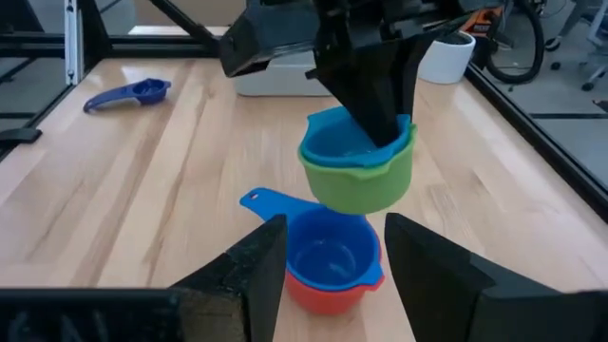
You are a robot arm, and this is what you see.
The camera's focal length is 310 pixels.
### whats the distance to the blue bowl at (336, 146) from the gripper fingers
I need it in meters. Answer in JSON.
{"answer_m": 0.111}

